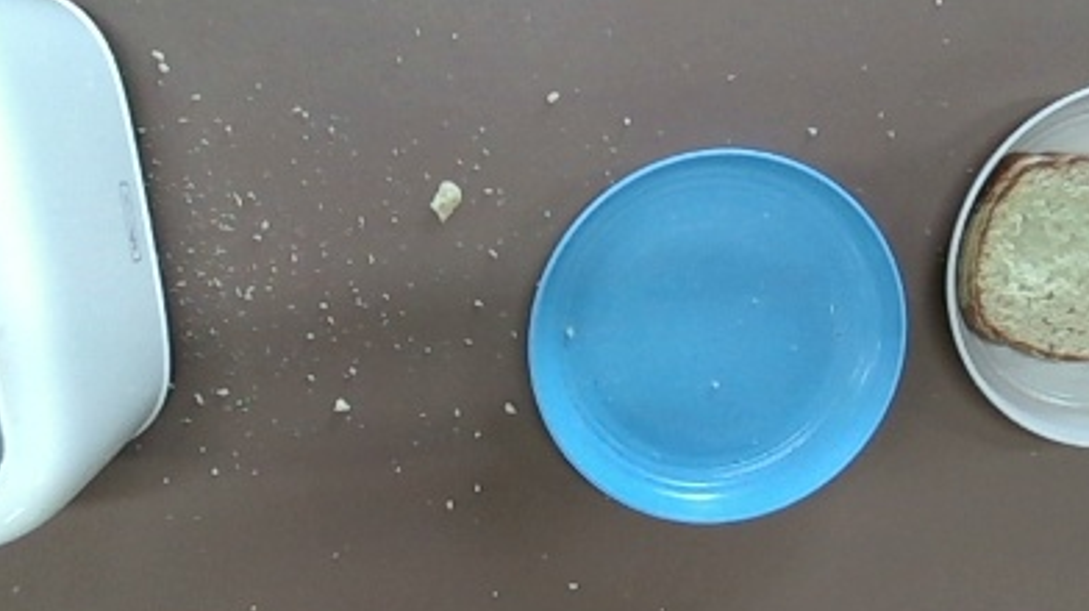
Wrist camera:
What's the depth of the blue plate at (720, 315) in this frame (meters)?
about 0.570 meters
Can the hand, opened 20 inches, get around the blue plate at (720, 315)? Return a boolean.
true
